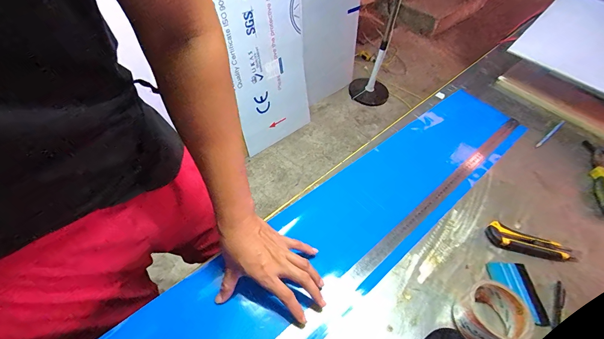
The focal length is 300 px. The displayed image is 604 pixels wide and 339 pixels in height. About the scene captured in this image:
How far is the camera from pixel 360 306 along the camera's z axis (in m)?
0.461

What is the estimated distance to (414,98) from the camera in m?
1.983

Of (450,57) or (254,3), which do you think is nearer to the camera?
(254,3)

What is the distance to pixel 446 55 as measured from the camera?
7.586ft

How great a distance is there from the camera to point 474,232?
556 mm

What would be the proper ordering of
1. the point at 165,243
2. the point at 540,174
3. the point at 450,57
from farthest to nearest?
the point at 450,57
the point at 540,174
the point at 165,243

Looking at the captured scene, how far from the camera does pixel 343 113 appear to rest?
1.857m

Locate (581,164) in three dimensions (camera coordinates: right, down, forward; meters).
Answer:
(0.653, -0.011, 0.692)

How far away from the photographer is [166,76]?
32.1 centimetres

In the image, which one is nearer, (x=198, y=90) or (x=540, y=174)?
(x=198, y=90)

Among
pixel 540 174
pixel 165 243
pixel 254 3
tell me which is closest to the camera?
pixel 165 243

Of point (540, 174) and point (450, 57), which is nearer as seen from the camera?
point (540, 174)

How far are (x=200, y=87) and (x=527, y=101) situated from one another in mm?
897

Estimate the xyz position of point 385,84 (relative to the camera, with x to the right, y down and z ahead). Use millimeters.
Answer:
(609, -622, 2166)

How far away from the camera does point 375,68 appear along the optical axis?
200.4cm

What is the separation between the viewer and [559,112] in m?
0.779

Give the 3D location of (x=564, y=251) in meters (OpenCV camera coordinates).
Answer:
(0.472, 0.147, 0.533)

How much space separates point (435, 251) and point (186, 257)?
1.797ft

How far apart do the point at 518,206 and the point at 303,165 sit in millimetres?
1077

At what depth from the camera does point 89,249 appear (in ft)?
1.210

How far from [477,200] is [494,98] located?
17.80 inches

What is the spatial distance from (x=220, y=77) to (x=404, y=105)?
6.241 ft

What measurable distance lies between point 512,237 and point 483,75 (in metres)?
0.584
